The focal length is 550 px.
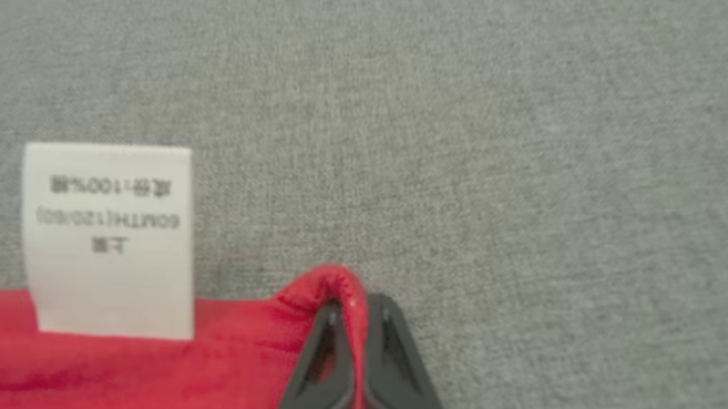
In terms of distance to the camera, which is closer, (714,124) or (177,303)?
(177,303)

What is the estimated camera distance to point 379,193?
0.372ft

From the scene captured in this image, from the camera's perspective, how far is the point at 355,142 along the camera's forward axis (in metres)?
0.125

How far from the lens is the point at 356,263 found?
0.102 metres

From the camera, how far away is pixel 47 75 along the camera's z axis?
15.5cm

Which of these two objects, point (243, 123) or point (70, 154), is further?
point (243, 123)

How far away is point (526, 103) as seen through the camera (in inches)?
5.13

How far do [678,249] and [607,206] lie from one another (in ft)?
0.048

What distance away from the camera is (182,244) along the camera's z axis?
0.284 ft

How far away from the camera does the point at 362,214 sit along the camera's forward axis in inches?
4.32

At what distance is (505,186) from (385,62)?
0.169ft

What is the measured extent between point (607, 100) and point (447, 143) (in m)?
0.039

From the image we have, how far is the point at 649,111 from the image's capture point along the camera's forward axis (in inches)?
4.96

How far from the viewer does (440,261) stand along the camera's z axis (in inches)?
3.98

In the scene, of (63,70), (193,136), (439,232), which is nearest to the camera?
(439,232)

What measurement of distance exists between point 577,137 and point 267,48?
0.084m

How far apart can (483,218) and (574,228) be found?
0.055 feet

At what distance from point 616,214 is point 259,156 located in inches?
2.93

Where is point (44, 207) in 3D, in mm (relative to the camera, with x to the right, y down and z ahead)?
(-50, 0, 84)

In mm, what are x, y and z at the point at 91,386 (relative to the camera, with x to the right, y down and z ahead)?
(-46, 30, 87)

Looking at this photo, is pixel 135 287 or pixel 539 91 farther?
pixel 539 91

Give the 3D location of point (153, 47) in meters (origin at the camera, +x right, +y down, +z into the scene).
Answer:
(-0.061, -0.045, 0.161)

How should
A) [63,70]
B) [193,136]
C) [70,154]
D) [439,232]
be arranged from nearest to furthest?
[70,154], [439,232], [193,136], [63,70]
